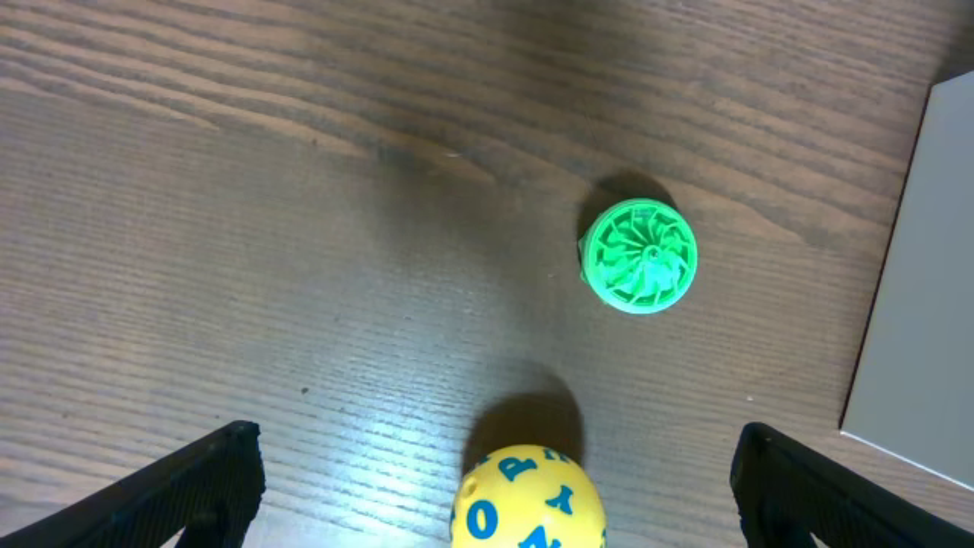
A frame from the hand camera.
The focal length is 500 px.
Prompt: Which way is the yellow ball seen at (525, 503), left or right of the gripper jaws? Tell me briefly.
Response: Easy: right.

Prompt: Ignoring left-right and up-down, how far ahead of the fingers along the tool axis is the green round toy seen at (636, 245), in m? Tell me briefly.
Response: I'd say 0.133 m.

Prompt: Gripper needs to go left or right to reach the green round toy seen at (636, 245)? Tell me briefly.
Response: The green round toy seen at (636, 245)? right.

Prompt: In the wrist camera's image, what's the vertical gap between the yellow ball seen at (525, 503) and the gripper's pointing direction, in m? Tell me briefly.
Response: Should be 0.089 m down.

